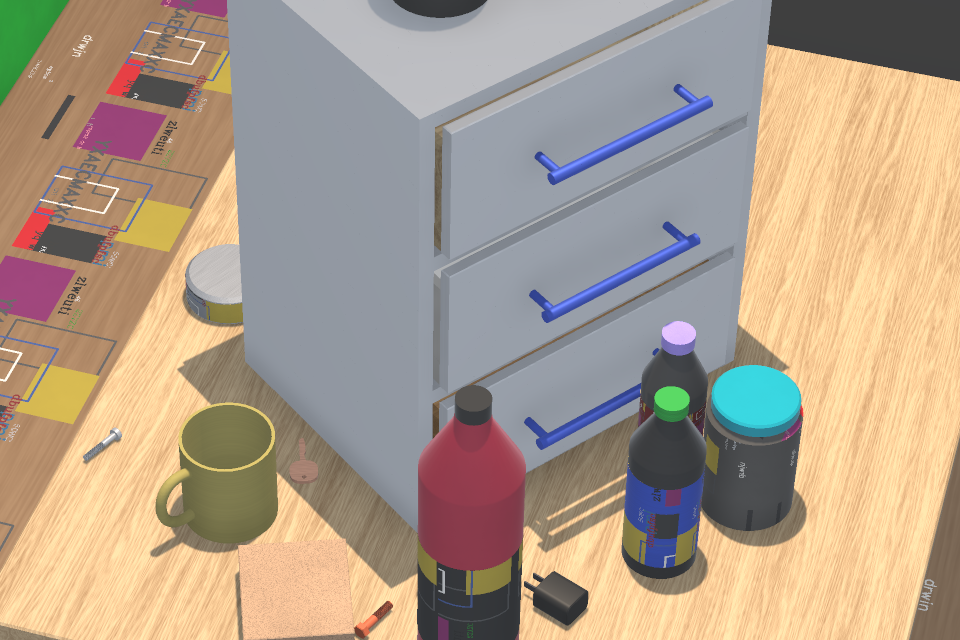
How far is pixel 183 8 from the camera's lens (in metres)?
4.29

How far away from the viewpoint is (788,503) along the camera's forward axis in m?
2.70

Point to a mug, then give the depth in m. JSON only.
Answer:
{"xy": [224, 474], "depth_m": 2.619}

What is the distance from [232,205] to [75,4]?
1368mm

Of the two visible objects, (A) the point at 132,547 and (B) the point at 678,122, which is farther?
(A) the point at 132,547

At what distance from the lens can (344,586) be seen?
8.529 ft

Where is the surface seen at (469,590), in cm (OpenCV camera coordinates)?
(-0.9, 22.4, 247.1)

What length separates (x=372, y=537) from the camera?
8.821 ft

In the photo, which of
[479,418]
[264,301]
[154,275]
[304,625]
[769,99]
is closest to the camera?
[479,418]

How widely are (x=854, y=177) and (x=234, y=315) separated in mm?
663

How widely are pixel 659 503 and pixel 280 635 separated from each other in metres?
0.35

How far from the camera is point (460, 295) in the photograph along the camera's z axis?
98.78 inches

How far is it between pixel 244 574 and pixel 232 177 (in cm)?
57.3

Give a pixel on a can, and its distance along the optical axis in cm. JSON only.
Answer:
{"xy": [216, 284], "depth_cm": 287.7}

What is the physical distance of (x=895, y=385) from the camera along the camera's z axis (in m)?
2.84

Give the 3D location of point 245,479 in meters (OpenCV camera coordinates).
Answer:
(-0.206, 0.140, 2.629)

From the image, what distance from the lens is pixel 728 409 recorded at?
2.62 meters

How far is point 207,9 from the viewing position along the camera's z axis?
4.29 metres

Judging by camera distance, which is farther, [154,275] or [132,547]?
[154,275]
